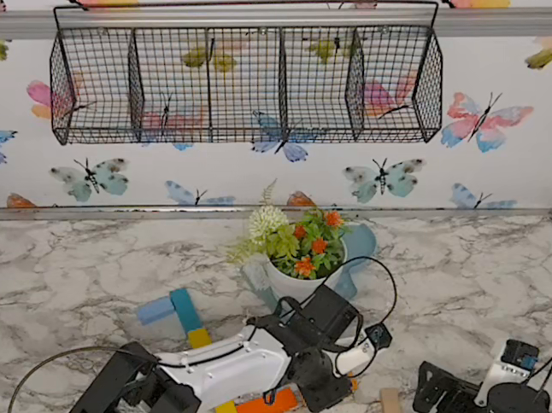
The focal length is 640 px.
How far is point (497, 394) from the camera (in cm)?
70.3
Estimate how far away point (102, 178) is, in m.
1.224
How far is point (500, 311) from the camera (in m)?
1.098
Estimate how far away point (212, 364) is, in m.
0.630
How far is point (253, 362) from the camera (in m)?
0.676
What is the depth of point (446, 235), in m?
1.211
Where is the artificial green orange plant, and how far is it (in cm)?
(312, 246), 98.4 cm
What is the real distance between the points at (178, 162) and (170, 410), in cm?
71.7
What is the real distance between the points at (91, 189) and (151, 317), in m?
0.323
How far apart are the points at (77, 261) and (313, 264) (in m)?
0.446
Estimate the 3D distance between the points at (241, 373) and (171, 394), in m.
0.114
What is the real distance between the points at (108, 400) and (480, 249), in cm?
84.2
